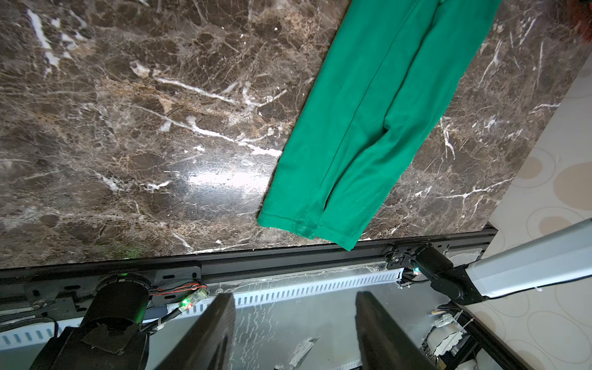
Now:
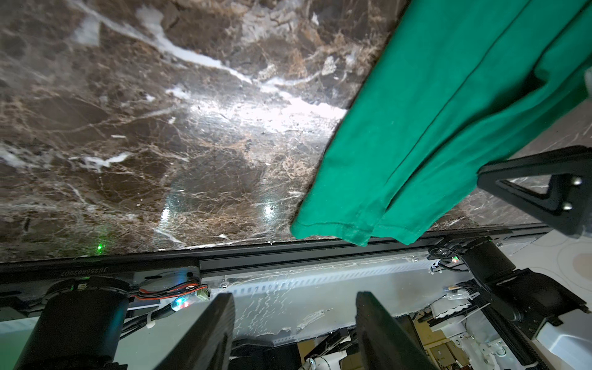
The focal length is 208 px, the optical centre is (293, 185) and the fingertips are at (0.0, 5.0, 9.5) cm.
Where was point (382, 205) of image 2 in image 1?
[320, 206]
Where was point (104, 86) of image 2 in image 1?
[166, 147]
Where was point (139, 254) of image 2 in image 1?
[161, 257]
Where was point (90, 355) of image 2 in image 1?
[127, 320]
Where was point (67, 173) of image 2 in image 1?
[136, 193]
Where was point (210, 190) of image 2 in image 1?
[212, 203]
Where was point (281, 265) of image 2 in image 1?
[263, 273]
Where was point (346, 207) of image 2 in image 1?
[296, 206]
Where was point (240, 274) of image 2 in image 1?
[231, 281]
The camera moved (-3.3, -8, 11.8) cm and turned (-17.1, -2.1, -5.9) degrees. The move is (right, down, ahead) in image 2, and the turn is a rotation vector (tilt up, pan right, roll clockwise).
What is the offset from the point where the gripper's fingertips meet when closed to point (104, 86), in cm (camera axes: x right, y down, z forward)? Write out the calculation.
Match in image 1: (166, 147)
Lens distortion: small
Without the rotation = (166, 147) rotated by (17.1, 2.1, 5.9) degrees = (171, 64)
Shift in x = 171 - 104 = 67 px
Pixels from centre = 171 - 293 = -122 px
Depth = (focal length × move right - pixels from centre × move ahead) / shift = (208 × (-3.3) - (-122) × 11.8) / 67 = (-686.4 - (-1439.6)) / 67 = 753.2 / 67 = 11.2 cm
Right of the camera ≈ -10.3 cm
Down from the camera ≈ -5.1 cm
Offset = (right, down, depth) - fingertips = (-10.3, -5.1, 11.2) - (0.0, 5.0, 9.5) = (-10.3, -10.1, 1.7) cm
Between the fingers? no
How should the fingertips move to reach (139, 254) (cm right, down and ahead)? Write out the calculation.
Match in image 1: (161, 257)
Lens distortion: small
Without the rotation = (161, 257) rotated by (17.1, 2.1, 5.9) degrees = (174, 179)
Shift in y = 179 - 254 = -75 px
Pixels from centre = 179 - 185 = -6 px
Depth = (focal length × move down - pixels from centre × move ahead) / shift = (208 × (-8) - (-6) × 11.8) / (-75) = (-1664 - (-70.8)) / (-75) = -1593.2 / (-75) = 21.2 cm
Right of the camera ≈ -15.8 cm
Down from the camera ≈ 6.6 cm
Offset = (right, down, depth) - fingertips = (-15.8, 6.6, 21.2) - (0.0, 5.0, 9.5) = (-15.8, 1.6, 11.7) cm
Between the fingers? no
